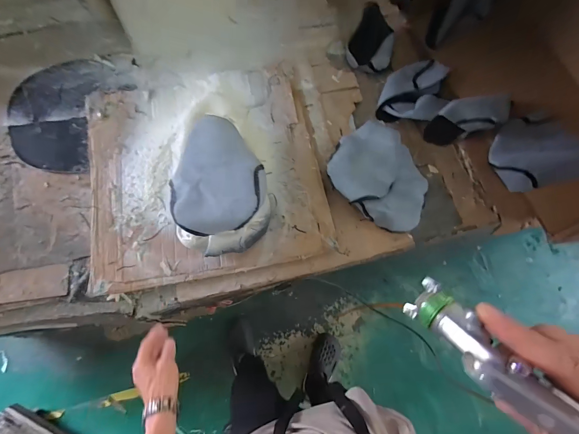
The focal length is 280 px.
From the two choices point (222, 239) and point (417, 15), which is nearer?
point (222, 239)

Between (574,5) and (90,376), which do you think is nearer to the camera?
(574,5)

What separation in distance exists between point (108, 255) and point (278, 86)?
0.64 metres

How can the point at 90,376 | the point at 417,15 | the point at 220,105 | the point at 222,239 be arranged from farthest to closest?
the point at 90,376, the point at 417,15, the point at 220,105, the point at 222,239

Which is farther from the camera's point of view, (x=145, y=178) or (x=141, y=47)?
(x=141, y=47)

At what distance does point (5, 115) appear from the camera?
771mm

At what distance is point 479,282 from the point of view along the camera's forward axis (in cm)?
146.1

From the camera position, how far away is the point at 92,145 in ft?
2.49

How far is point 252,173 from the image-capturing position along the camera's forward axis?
0.58 m

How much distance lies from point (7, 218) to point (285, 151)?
71.5 centimetres

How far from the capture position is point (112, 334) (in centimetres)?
132.2

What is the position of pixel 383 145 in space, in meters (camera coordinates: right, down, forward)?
(0.265, -0.202, 0.795)

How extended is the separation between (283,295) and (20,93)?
118.0 cm

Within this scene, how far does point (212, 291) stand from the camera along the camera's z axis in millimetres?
689

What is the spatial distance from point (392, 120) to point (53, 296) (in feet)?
3.33

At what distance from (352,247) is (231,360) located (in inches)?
37.02

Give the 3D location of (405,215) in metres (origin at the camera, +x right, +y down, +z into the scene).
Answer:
(0.283, -0.003, 0.690)

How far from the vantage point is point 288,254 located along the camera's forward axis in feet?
2.21

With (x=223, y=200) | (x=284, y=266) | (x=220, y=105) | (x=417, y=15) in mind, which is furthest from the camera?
(x=417, y=15)

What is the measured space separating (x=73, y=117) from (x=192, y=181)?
0.51 meters

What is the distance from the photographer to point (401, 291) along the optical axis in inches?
53.43

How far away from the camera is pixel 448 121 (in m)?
0.80

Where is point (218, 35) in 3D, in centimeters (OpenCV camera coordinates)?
(-21.5, -54.7, 85.2)
